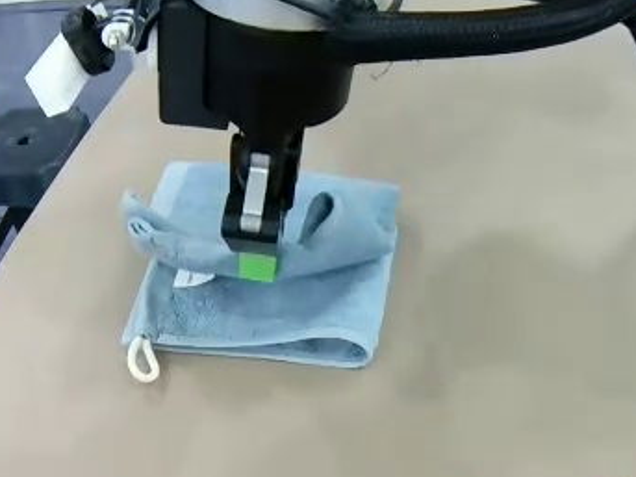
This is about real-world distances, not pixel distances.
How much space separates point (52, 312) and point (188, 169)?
174mm

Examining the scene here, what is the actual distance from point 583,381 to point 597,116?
0.365m

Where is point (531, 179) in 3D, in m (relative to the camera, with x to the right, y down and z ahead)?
(0.190, -0.056, 0.583)

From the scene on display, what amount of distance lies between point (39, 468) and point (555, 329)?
0.357 metres

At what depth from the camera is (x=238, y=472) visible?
1.214 ft

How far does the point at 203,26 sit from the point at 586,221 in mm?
386

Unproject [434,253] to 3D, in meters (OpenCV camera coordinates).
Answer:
(0.088, 0.011, 0.506)

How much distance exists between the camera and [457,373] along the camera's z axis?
424 millimetres

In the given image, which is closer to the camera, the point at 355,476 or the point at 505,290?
the point at 355,476

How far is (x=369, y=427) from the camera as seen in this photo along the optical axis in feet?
1.291

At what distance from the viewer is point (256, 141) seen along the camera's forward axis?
1.031ft

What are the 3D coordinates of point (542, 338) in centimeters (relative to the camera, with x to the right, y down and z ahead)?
(15.6, 6.8, 44.6)

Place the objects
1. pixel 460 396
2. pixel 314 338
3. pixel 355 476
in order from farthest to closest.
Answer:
pixel 314 338 > pixel 460 396 > pixel 355 476

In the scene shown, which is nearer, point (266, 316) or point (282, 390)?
point (282, 390)

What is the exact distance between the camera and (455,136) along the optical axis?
2.057 feet

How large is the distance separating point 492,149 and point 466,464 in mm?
331

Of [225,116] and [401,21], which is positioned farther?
[225,116]

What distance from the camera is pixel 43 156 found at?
140.2 cm

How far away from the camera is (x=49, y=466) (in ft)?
1.207

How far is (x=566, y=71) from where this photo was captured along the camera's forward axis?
0.745 meters

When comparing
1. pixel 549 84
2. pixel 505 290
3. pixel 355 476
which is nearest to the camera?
pixel 355 476

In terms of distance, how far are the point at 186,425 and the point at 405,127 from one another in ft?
1.193

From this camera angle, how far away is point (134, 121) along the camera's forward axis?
2.096ft
